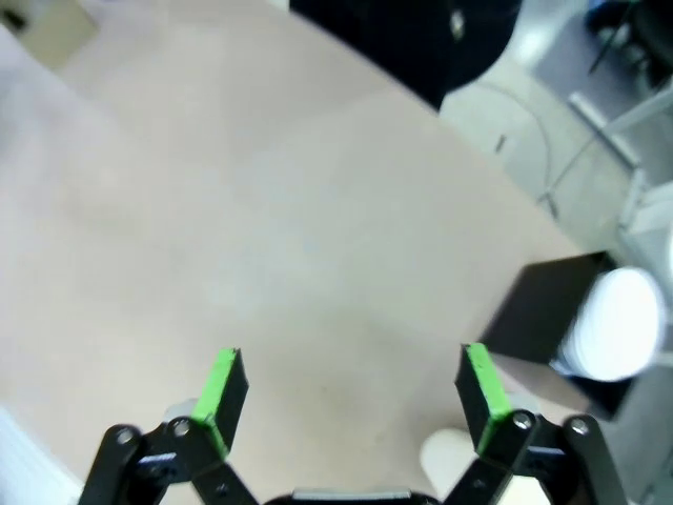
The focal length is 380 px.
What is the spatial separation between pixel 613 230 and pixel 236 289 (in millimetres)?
1779

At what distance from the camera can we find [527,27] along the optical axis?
59.56 inches

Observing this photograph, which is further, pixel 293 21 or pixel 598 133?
pixel 598 133

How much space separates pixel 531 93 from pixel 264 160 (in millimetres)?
1597

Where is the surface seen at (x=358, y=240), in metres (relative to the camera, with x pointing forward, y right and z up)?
(0.388, 0.023, 0.023)

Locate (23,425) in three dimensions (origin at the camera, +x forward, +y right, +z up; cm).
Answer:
(32.6, -38.3, -20.0)

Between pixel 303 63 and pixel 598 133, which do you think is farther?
pixel 598 133

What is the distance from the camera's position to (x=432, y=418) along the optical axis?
38.2cm

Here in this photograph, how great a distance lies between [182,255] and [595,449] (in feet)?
1.22

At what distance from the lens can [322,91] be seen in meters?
0.40

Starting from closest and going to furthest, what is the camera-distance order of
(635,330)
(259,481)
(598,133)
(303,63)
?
(635,330), (259,481), (303,63), (598,133)

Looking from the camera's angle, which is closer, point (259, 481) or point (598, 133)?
point (259, 481)

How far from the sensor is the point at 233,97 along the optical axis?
1.267 feet

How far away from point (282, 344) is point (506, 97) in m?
1.56

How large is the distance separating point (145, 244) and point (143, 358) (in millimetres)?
118

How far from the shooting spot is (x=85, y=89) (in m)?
0.37

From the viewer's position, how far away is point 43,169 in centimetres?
35.5

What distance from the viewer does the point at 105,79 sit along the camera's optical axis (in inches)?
14.61

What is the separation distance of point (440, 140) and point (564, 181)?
1.37 metres

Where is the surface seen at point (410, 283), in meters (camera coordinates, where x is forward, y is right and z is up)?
(0.391, 0.078, -0.021)

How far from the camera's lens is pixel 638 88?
1.57 meters

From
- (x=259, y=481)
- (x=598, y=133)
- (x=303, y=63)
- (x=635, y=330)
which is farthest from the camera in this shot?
(x=598, y=133)

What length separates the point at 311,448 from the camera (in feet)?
1.20
